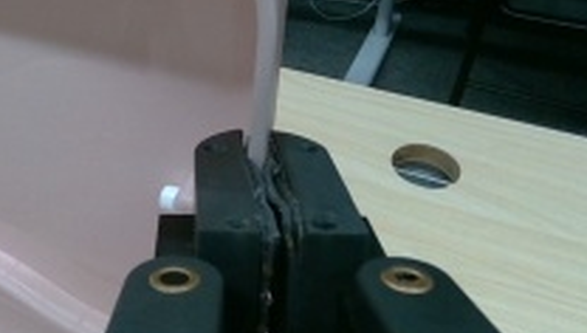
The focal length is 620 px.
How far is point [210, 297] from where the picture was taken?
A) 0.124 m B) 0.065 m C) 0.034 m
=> B) 0.065 m
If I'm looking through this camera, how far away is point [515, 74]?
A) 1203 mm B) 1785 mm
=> B) 1785 mm
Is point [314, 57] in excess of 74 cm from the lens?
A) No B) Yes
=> B) Yes
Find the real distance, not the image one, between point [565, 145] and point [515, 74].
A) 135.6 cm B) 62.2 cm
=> A) 135.6 cm
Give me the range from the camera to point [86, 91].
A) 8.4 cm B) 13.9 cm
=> B) 13.9 cm
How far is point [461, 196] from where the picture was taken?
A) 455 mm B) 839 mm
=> A) 455 mm
